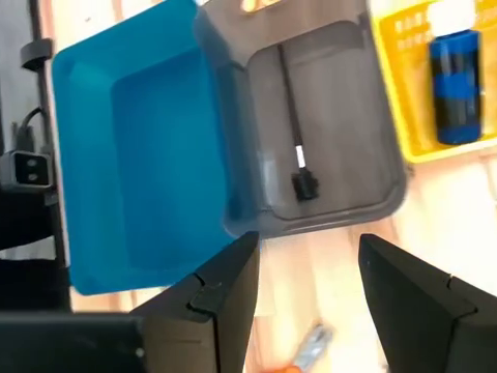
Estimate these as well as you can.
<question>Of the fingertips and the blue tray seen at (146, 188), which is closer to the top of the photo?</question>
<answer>the blue tray seen at (146, 188)</answer>
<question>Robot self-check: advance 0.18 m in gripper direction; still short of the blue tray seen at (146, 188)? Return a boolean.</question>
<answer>true</answer>
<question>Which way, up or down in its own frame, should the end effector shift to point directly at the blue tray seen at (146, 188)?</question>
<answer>down</answer>
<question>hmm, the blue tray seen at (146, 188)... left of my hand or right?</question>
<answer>left</answer>
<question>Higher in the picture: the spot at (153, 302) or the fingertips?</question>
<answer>the fingertips</answer>
